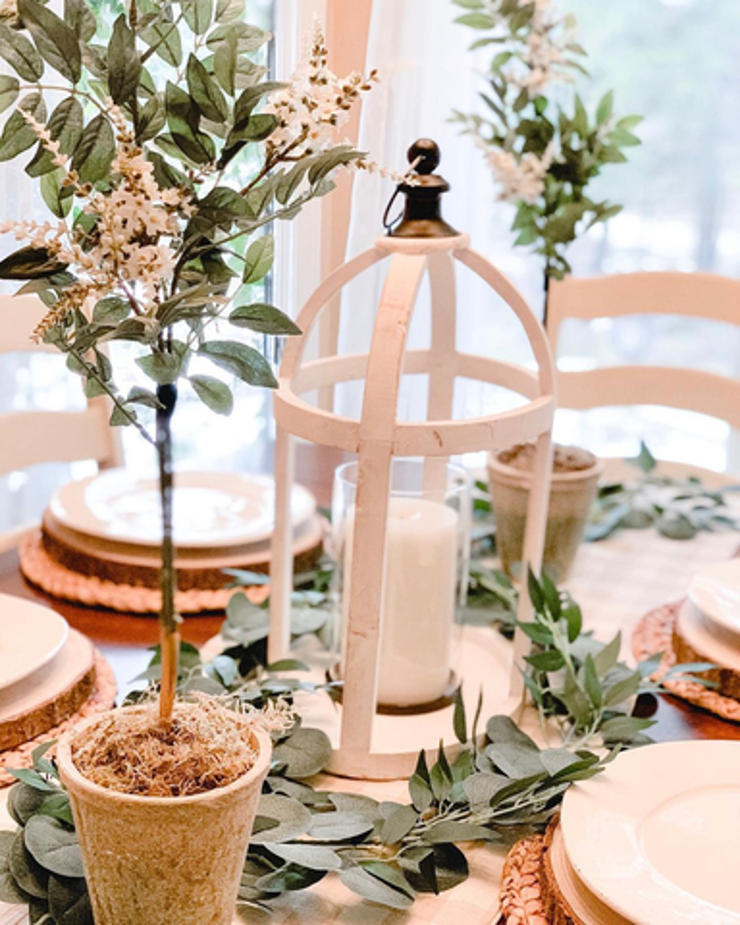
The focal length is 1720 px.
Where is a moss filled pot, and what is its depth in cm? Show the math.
Location: (559, 509)
Edge pixels: (517, 579), (555, 446)
Size in pixels = √((555 − 517)² + (579 − 446)²) = 138 px
Actual size ≈ 14.5 cm
Distance from the camera = focal length × actual size ÷ size in pixels = 1720 × 14.5 ÷ 138 = 180.7 cm
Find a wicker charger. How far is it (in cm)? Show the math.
Location: (135, 581)
Edge pixels: (27, 577), (313, 565)
Size in pixels = √((313 − 27)² + (577 − 565)²) = 286 px
Actual size ≈ 28.4 cm
Distance from the camera = focal length × actual size ÷ size in pixels = 1720 × 28.4 ÷ 286 = 170.8 cm
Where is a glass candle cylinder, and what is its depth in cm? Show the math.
Location: (411, 577)
Edge pixels: (409, 459), (413, 708)
Size in pixels = √((413 − 409)² + (708 − 459)²) = 249 px
Actual size ≈ 21.5 cm
Distance from the camera = focal length × actual size ÷ size in pixels = 1720 × 21.5 ÷ 249 = 148.5 cm
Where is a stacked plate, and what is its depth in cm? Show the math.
Location: (199, 525)
Edge pixels: (43, 530), (318, 523)
Size in pixels = √((318 − 43)² + (530 − 523)²) = 275 px
Actual size ≈ 28.3 cm
Distance from the camera = focal length × actual size ÷ size in pixels = 1720 × 28.3 ÷ 275 = 177.0 cm
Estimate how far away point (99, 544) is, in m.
1.73
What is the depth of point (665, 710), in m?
1.54
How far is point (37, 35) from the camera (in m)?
1.13
